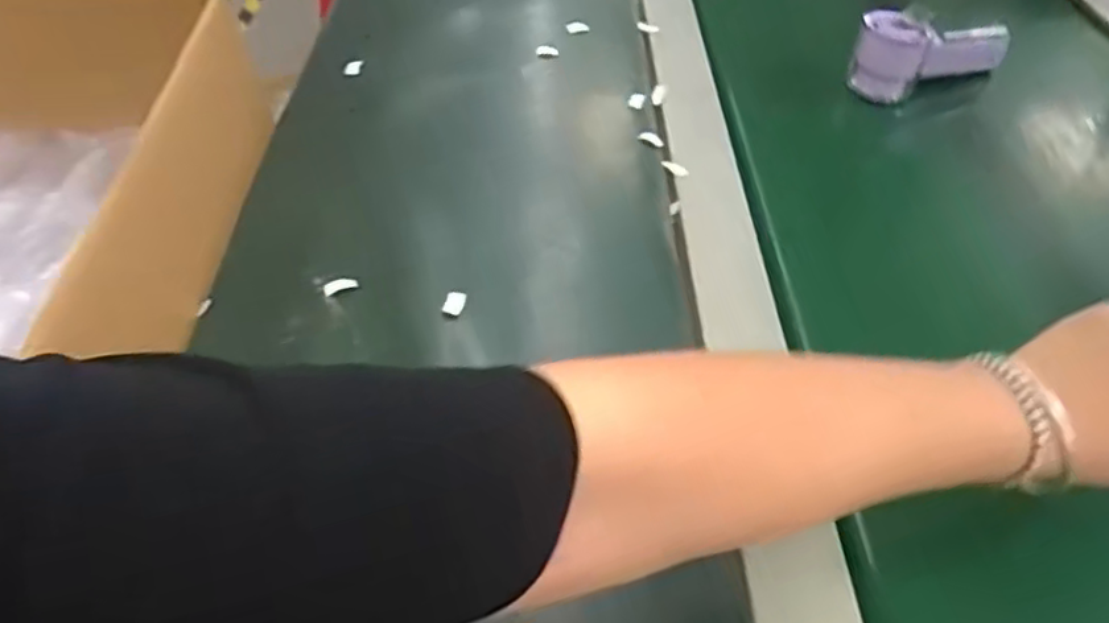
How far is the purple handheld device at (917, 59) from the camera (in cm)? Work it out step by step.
Endpoints: (855, 40), (1002, 62)
True size ~ 12.7 cm
Apparent size = sqrt((1002 - 855)**2 + (62 - 40)**2) = 149 px
Focal length ~ 830 px
Distance from the camera = focal length * true size / apparent size = 830 * 12.7 / 149 = 70.7 cm
